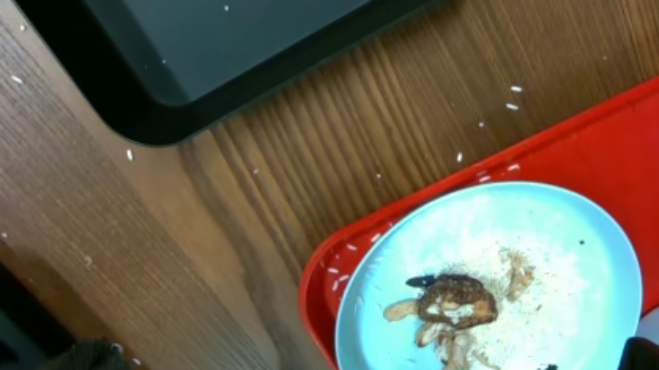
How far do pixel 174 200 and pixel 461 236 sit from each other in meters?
0.16

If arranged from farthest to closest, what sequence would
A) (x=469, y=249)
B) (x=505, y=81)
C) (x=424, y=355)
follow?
(x=424, y=355)
(x=469, y=249)
(x=505, y=81)

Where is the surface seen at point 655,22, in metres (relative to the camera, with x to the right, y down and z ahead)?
(0.175, -0.088, 0.259)

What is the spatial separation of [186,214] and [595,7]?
0.800 ft

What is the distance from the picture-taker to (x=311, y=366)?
1.056ft

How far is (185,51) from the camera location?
25.5 centimetres

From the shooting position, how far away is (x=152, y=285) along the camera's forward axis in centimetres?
29.9

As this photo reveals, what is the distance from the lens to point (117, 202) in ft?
0.92

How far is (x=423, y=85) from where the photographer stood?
26.6 centimetres

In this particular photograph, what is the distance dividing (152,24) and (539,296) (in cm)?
25.9

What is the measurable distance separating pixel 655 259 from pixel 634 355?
26.9 cm

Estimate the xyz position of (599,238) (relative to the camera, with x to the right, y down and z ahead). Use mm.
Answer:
(159, 32, 288)

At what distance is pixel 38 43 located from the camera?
0.25 meters

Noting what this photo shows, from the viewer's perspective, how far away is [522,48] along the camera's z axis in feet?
0.86

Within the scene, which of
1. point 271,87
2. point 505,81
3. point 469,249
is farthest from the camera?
point 469,249

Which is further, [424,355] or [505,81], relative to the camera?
[424,355]

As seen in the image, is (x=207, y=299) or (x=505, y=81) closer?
(x=505, y=81)

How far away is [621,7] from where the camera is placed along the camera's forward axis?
0.840ft

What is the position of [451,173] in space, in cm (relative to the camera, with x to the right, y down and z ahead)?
(6.9, -0.6, 28.3)

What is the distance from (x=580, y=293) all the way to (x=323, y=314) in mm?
159

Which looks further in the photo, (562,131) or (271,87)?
(562,131)

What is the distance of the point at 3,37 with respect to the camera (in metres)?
0.25

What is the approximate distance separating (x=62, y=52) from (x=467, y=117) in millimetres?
193
